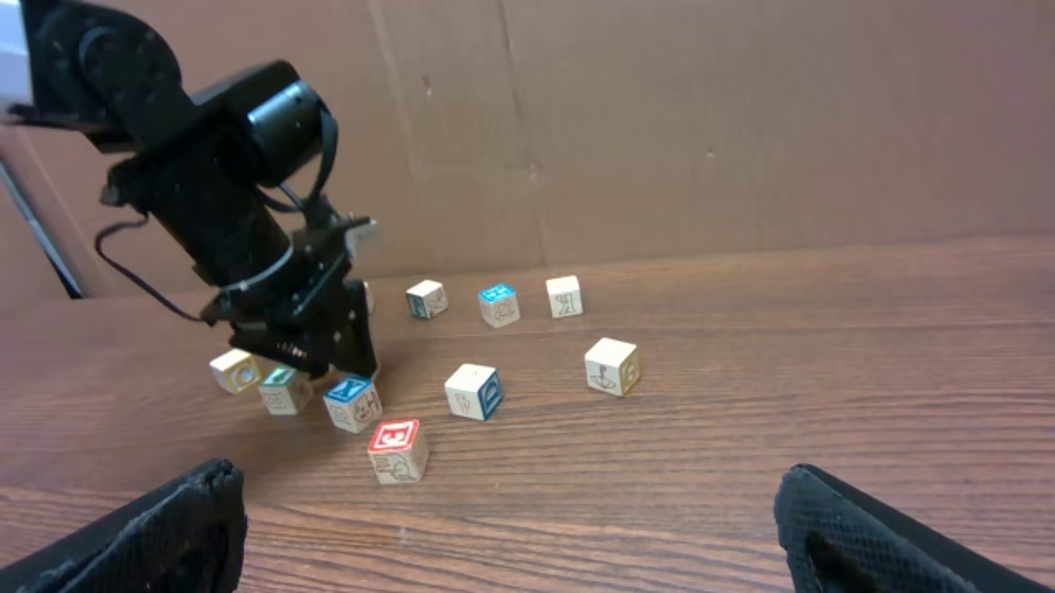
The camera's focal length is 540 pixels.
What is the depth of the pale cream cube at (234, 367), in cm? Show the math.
Real size ≈ 4.0 cm
Edge pixels: (226, 352), (245, 389)
Size in the image = sqrt((245 - 226)^2 + (389 - 352)^2) = 42 px
Distance from the camera = focal length * real size / size in the image = 540 * 4.0 / 42 = 51.4 cm
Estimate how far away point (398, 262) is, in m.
0.71
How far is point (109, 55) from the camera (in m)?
0.26
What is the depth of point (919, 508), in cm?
27.5
